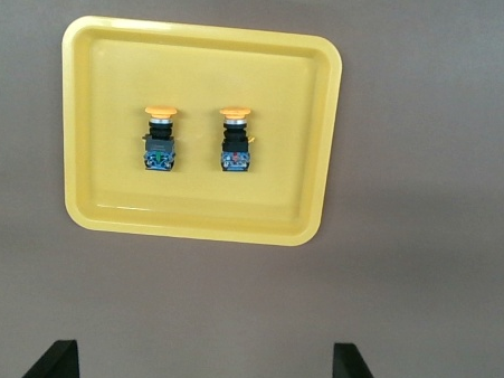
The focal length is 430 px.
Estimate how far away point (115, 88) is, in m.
0.55
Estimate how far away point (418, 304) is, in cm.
62.8
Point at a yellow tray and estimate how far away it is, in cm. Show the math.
Pixel: (126, 66)
Edge pixels: (64, 120), (330, 143)
Size in the image = sqrt((330 - 64)^2 + (143 - 120)^2) = 267 px
Actual size ≈ 33.2 cm
Depth = focal length * actual size / size in the image = 430 * 33.2 / 267 = 53.5 cm
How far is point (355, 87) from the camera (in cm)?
54.7
